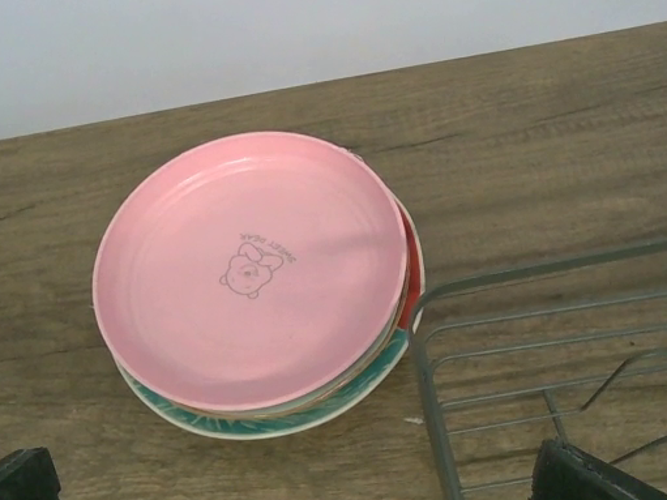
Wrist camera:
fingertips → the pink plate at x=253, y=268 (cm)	25
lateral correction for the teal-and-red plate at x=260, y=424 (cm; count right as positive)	-2
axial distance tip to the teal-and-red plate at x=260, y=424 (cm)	16
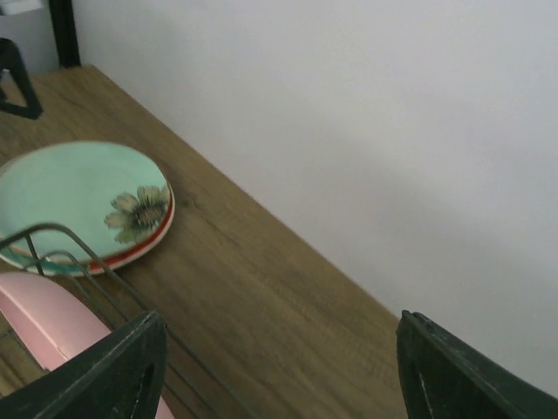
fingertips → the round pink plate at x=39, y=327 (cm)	14
